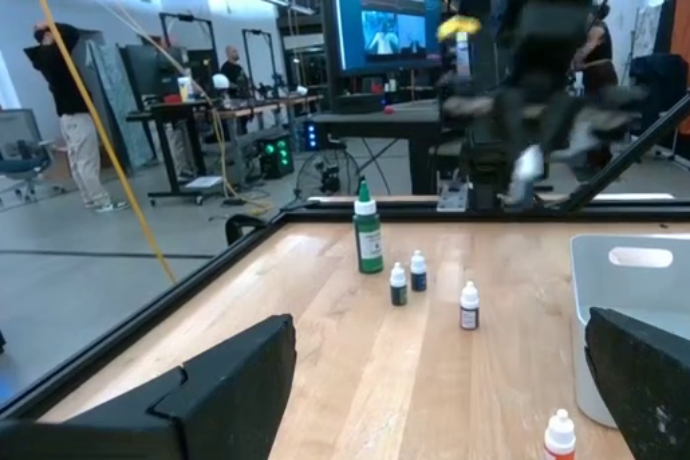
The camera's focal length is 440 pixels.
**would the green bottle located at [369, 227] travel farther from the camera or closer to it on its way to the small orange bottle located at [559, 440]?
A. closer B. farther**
A

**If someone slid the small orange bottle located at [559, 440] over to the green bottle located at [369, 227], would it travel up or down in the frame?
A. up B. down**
A

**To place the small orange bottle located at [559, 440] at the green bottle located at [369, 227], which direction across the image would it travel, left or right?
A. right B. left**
B

